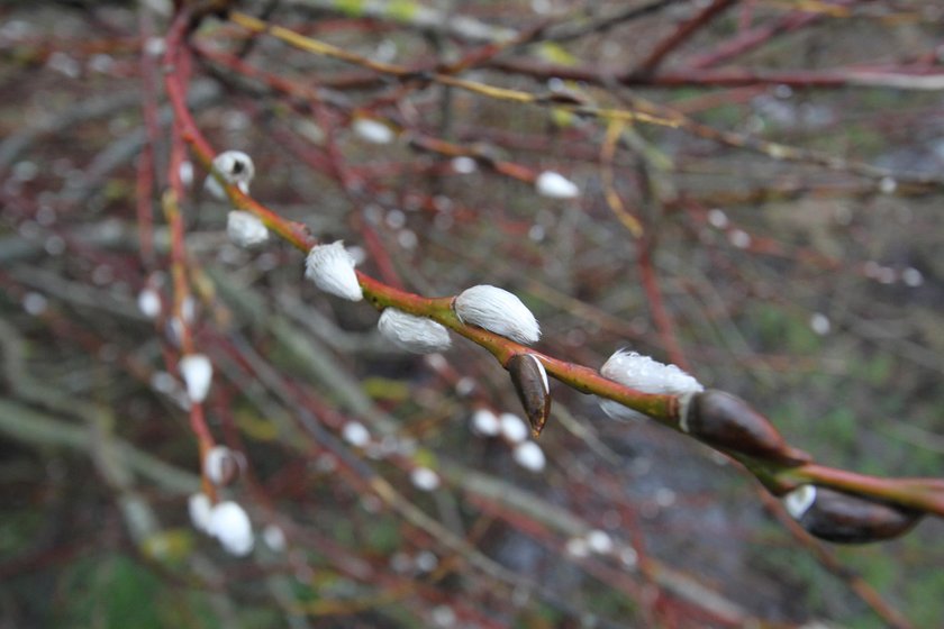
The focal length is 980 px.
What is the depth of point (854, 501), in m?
0.13
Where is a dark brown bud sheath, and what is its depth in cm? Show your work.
Pixel: (850, 517)
Opposite edges: (787, 507), (914, 525)
Size in pixels = √((914 - 787)² + (525 - 507)²) = 128 px
Actual size ≈ 1.7 cm
Depth = focal length × actual size / size in pixels = 980 × 1.7 / 128 = 13.0 cm
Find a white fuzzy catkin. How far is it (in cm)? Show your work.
Pixel: (644, 380)
Opposite edges: (605, 376), (699, 382)
Size in pixels = √((699 - 605)² + (382 - 376)²) = 94 px
Actual size ≈ 1.3 cm
Depth = focal length × actual size / size in pixels = 980 × 1.3 / 94 = 13.6 cm
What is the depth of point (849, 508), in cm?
13.0
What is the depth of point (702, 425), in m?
0.13
